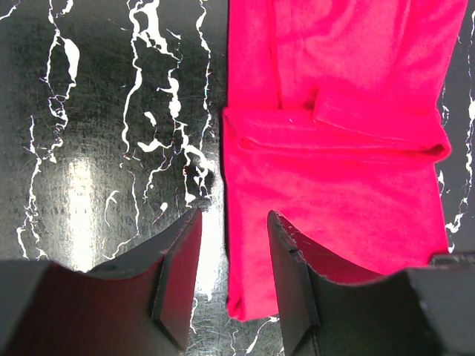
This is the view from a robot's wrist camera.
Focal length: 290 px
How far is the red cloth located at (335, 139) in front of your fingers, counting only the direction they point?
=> That'd be 8.6 cm.
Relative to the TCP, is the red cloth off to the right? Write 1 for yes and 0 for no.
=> 1
